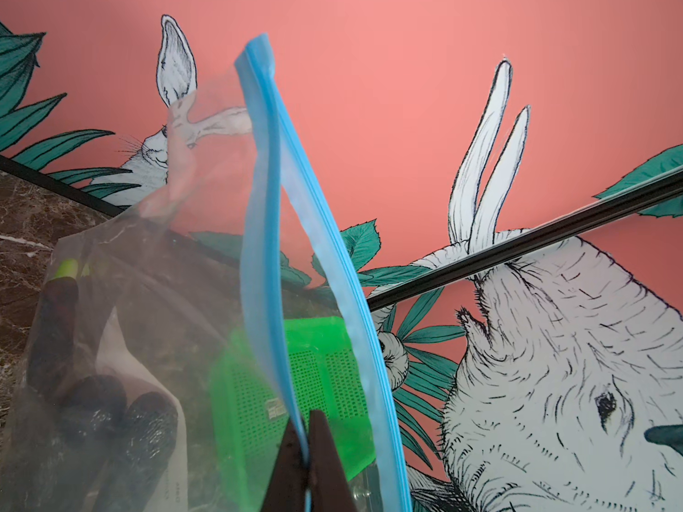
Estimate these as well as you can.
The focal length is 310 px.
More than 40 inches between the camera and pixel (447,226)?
Nope.

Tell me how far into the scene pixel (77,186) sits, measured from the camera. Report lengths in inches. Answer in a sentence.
That's 17.2 inches.

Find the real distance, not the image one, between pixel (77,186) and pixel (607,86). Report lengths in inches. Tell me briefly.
Roughly 31.3 inches.

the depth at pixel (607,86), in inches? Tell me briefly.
18.6 inches or so.

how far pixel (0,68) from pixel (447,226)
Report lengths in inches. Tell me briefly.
Best guess: 29.4 inches.

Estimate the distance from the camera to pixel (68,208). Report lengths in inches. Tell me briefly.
Around 15.8 inches.

